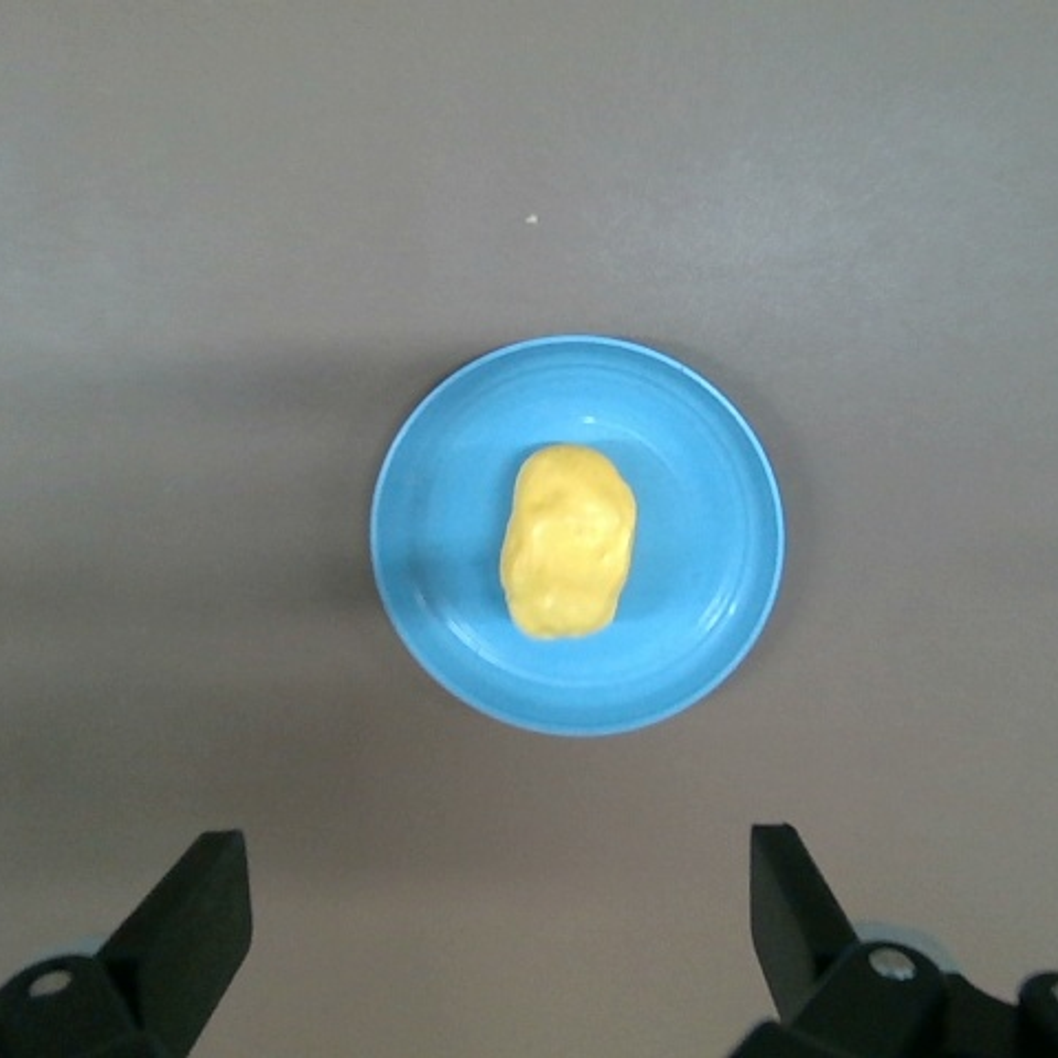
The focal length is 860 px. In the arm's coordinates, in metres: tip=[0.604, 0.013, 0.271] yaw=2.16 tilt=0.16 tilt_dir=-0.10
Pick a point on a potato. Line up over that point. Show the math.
Potato: at (571, 541)
Spot straight below the gripper: (577, 551)
Offset right in the image: about -0.003 m
Offset up in the image: about 0.004 m
Image right, in the arm's axes = (cos(yaw), sin(yaw)) = (cos(2.16), sin(2.16)) = (-0.556, 0.831)
Image up, in the arm's axes = (-sin(yaw), cos(yaw)) = (-0.831, -0.556)
Move = offset right * image right + offset up * image up = -0.003 * (-0.556, 0.831) + 0.004 * (-0.831, -0.556) = (-0.002, -0.005) m
New position = tip + move = (0.604, 0.013) + (-0.002, -0.005) = (0.602, 0.008) m
Length of the move = sqrt((-0.002)^2 + (-0.005)^2) = 0.005 m
Lined up before the move (within 0.02 m)? 0.005 < 0.02, so yes
